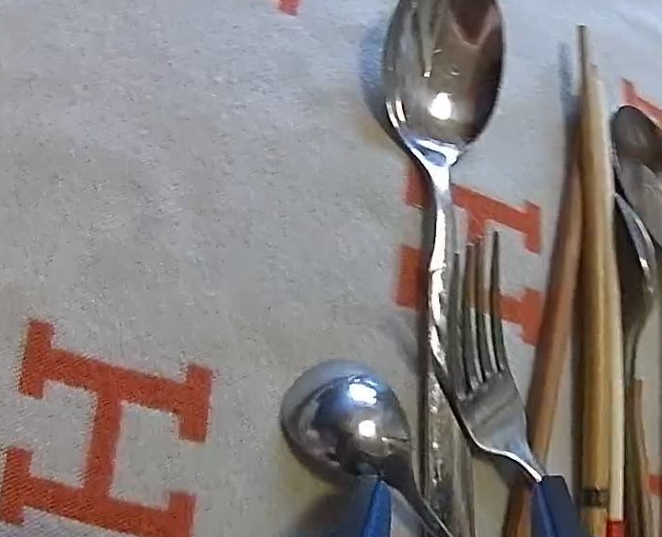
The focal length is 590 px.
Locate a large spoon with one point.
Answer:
[442,58]

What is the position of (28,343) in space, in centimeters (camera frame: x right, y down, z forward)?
(-7.0, 1.4, 12.0)

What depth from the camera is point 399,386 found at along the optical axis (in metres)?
0.142

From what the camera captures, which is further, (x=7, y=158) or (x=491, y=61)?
(x=491, y=61)

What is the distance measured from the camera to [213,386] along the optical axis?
0.130 metres

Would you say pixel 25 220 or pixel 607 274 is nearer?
pixel 25 220

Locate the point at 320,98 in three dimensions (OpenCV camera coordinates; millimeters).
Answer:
(-4, -47, 160)

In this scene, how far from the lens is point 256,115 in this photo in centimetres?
15.3

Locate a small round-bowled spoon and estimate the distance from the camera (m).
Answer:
[346,423], 0.131 m

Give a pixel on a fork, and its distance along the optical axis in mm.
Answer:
(487, 365), 147 mm

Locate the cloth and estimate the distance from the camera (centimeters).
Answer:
(30, 192), 12.9 centimeters

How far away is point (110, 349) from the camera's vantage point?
4.93 inches

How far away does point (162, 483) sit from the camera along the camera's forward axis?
4.72 inches

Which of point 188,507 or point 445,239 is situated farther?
point 445,239

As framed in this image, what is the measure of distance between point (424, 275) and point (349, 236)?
0.89 inches

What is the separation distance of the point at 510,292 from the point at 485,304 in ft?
0.043

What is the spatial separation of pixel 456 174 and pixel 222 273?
7.4 cm

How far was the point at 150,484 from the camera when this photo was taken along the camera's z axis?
11.9cm

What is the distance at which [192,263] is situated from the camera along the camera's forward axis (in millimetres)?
137

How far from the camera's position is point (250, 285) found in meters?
0.139

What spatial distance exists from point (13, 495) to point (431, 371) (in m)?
0.106
